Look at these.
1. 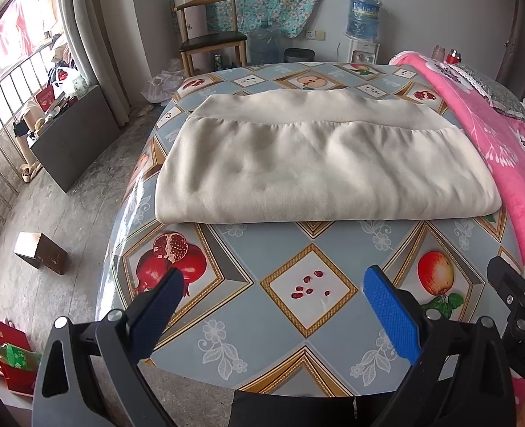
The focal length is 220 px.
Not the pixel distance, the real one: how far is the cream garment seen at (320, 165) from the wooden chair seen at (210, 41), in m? 1.308
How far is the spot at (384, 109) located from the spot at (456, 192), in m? 0.189
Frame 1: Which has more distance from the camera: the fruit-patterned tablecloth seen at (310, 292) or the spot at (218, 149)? spot at (218, 149)
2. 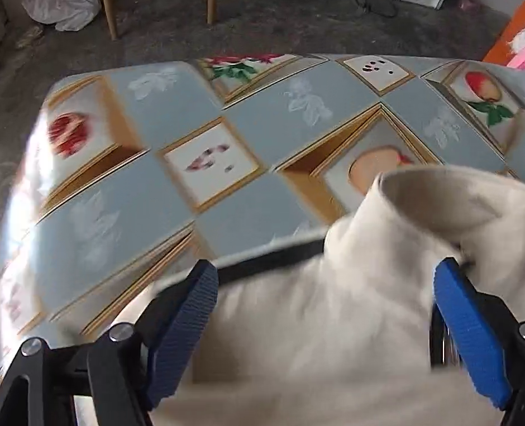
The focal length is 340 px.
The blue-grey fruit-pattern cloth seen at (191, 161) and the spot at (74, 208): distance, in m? 0.105
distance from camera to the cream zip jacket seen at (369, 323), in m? 0.208
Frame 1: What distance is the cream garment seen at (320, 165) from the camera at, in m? 0.252
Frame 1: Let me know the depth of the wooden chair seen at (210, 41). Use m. 1.028
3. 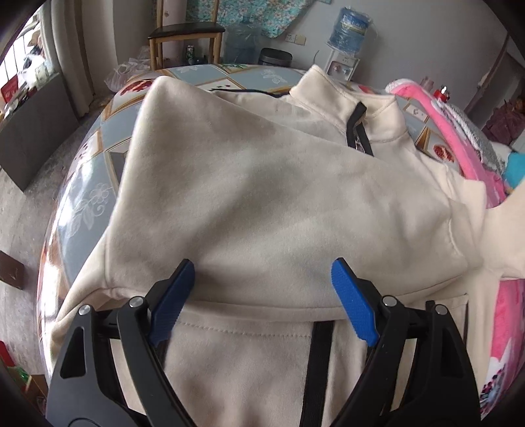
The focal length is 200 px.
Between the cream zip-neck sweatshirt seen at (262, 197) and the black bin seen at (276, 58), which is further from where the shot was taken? black bin
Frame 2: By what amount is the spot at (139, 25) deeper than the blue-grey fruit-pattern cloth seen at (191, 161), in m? 0.760
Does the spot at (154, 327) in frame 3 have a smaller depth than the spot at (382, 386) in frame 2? Yes
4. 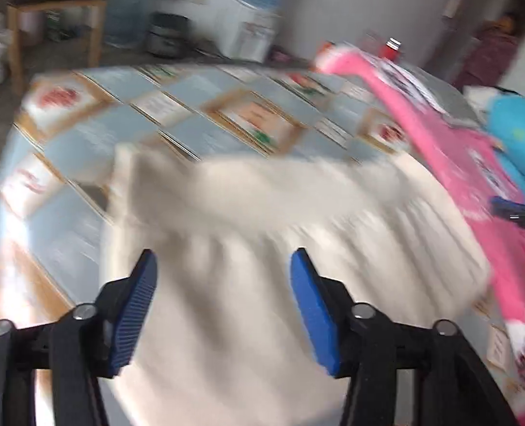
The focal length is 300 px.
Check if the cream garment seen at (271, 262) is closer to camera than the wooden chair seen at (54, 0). Yes
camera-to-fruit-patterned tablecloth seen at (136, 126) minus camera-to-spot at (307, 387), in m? 0.139
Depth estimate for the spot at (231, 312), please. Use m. 0.215
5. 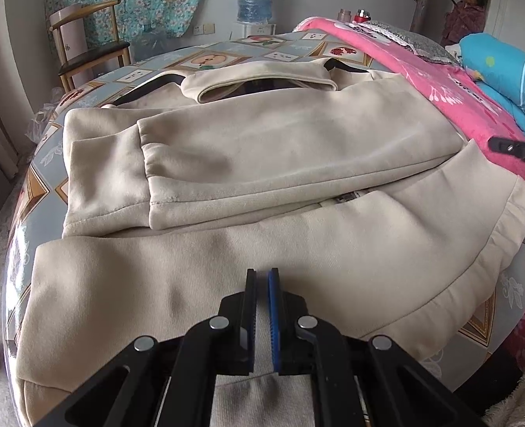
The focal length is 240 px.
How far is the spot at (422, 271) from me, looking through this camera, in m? 0.131
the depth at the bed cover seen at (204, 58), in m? 0.397
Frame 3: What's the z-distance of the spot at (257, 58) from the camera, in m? 1.253
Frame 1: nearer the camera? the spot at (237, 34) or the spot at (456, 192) spot at (456, 192)
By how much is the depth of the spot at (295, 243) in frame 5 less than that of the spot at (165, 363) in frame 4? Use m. 0.027
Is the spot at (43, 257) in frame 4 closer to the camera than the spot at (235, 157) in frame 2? Yes
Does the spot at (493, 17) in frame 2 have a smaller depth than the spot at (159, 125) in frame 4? No
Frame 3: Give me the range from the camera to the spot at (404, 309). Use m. 0.062
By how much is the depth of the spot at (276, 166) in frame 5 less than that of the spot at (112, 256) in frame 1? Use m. 0.049
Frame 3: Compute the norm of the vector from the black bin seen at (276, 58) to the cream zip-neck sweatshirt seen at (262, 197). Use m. 1.430
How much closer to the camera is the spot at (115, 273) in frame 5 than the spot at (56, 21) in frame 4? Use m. 0.961
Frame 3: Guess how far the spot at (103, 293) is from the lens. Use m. 0.091
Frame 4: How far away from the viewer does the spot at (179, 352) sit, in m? 0.174
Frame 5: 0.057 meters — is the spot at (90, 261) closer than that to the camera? No
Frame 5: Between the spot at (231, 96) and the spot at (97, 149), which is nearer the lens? spot at (97, 149)
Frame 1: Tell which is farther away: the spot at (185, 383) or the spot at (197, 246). spot at (185, 383)
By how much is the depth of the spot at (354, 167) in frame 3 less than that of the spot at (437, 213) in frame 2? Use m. 0.043
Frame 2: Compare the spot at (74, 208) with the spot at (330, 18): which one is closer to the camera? spot at (74, 208)
